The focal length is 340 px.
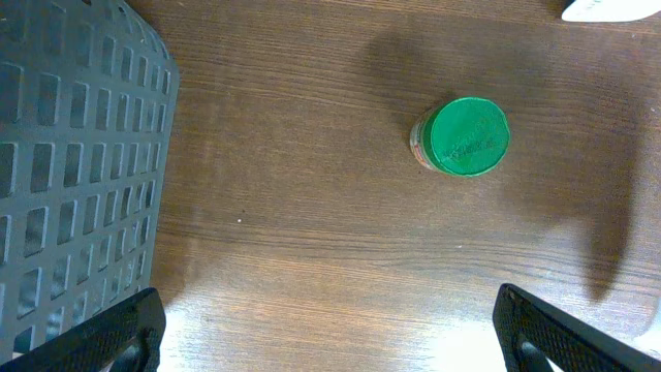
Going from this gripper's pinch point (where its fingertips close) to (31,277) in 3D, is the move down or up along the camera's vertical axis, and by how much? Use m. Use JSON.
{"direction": "down", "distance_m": 0.019}

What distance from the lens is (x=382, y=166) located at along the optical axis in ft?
1.195

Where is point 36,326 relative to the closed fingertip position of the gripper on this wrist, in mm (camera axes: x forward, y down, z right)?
(110, 52, -182)

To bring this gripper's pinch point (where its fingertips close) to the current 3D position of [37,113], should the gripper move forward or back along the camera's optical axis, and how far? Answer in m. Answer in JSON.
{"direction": "forward", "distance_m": 0.080}

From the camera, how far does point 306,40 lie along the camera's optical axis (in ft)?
1.157

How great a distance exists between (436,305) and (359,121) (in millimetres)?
223

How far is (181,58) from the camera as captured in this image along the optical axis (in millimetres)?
357

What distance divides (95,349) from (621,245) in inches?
18.72

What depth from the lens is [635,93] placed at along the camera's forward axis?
1.151 ft

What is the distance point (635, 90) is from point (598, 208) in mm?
129

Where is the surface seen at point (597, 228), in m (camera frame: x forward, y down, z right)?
(0.366, 0.046, 0.293)

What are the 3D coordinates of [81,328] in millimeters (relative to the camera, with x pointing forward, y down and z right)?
(69, 30, -53)

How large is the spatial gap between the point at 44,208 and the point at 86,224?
1.86 inches

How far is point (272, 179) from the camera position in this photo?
36.8 centimetres

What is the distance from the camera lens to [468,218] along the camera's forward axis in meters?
0.368

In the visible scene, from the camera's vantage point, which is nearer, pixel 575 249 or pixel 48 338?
pixel 48 338

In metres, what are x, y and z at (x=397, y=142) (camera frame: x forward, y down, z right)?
(0.361, -0.048, 0.070)

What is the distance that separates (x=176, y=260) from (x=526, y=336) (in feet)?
1.239

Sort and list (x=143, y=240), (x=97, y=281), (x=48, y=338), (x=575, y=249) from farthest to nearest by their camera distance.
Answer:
(x=575, y=249), (x=143, y=240), (x=97, y=281), (x=48, y=338)

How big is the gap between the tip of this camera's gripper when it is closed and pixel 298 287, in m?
0.298

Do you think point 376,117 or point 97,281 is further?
point 376,117

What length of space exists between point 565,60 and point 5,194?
0.468 m

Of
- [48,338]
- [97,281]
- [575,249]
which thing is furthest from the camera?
[575,249]

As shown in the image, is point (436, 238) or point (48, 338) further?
point (436, 238)

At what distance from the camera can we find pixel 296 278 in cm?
37.9

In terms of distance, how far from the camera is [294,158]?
1.198 ft

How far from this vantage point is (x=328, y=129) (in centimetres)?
36.1
